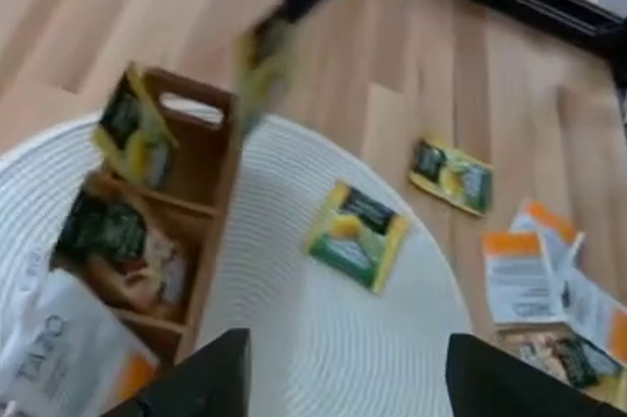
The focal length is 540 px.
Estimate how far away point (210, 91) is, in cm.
34.7
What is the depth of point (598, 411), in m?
0.072
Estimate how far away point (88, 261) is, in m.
0.275
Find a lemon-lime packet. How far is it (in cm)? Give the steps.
Pixel: (358, 234)
Edge pixels: (319, 214), (394, 258)
Span in the image = sqrt((394 - 319)**2 + (258 - 214)**2) = 87 px
True span ~ 6.8 cm
Depth = focal length * true span / span in the image = 540 * 6.8 / 87 = 42.2 cm
